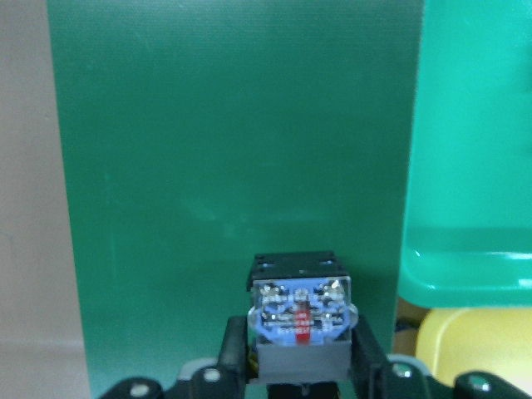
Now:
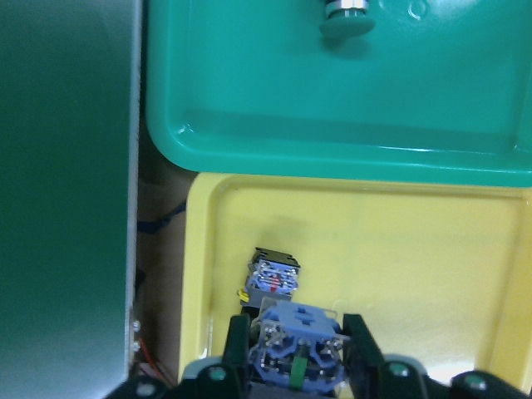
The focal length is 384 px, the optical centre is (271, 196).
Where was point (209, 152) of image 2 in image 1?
[451, 288]
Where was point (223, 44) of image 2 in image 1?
[455, 154]
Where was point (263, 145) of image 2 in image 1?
[503, 268]
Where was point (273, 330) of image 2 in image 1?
moved
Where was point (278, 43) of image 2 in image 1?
[520, 146]
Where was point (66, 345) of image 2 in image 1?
out of view
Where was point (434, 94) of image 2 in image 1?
out of view
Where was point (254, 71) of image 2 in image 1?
[490, 180]
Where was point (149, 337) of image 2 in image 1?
out of view
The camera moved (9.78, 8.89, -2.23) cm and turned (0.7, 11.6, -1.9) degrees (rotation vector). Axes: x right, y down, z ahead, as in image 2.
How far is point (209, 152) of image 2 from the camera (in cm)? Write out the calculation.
Same point in image 1: (451, 288)
Lens distortion: small
Corrected for the turn = (451, 288) rotated by (-0.7, -11.6, 1.9) degrees = (361, 291)
Shift in x = 361 − 209 = 152 px
Pixels from centre = 361 − 271 = 90 px
Depth = (focal length × move right − pixels from centre × move ahead) / shift = (384 × 9.78 − 90 × (-2.23)) / 152 = (3755.52 − (-200.7)) / 152 = 3956.22 / 152 = 26.0 cm
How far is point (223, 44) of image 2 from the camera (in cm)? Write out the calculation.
Same point in image 1: (455, 154)
Lens distortion: small
Corrected for the turn = (455, 154) rotated by (-0.7, -11.6, 1.9) degrees = (368, 166)
Shift in x = 368 − 223 = 145 px
Pixels from centre = 368 − 271 = 97 px
Depth = (focal length × move right − pixels from centre × move ahead) / shift = (384 × 9.78 − 97 × (-2.23)) / 145 = (3755.52 − (-216.31)) / 145 = 3971.83 / 145 = 27.4 cm
